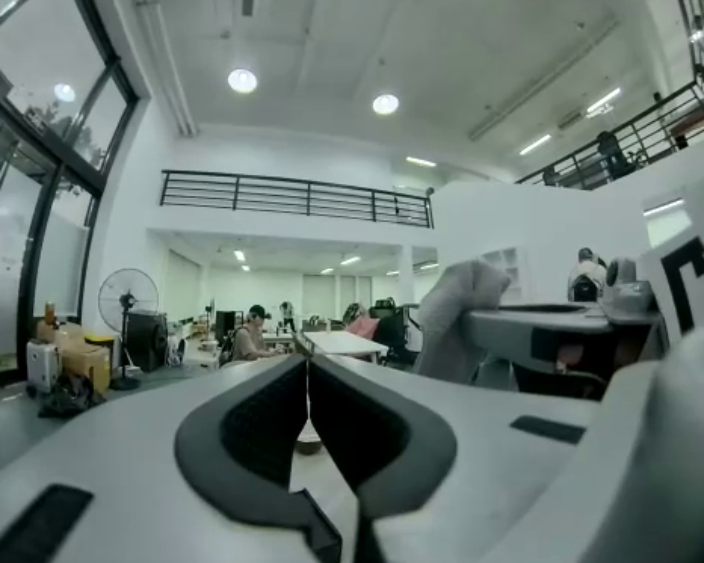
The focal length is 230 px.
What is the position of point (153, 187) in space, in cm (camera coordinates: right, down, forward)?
(-349.6, -159.5, 287.7)

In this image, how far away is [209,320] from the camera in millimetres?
5322

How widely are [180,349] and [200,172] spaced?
3.292 metres

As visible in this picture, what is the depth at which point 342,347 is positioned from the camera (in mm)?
2141

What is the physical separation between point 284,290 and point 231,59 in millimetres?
5410

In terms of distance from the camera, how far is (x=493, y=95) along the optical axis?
365.3 centimetres

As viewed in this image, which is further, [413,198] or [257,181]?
[413,198]

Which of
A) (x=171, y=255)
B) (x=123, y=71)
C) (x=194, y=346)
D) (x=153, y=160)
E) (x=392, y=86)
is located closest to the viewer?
(x=123, y=71)

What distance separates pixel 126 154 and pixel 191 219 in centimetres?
158.2

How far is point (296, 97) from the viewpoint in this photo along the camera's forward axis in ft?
11.268

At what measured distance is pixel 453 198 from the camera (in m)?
4.491

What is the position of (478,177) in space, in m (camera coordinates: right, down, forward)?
(3.361, -2.547, 5.353)

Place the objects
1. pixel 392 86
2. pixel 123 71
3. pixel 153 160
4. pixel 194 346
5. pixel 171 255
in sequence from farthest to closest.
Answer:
pixel 194 346, pixel 171 255, pixel 392 86, pixel 153 160, pixel 123 71

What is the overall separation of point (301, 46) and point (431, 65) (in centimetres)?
236.8

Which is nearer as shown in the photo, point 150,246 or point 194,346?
point 150,246

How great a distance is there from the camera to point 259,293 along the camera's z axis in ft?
19.109

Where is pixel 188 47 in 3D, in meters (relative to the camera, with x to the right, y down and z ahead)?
(-2.412, -3.658, 1.834)

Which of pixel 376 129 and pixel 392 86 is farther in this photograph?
pixel 376 129

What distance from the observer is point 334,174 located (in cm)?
447.5

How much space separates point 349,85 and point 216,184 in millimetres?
3245

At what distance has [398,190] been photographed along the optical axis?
498.4 centimetres

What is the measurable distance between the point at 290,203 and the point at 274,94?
2193mm

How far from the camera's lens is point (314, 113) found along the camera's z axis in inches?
154.09
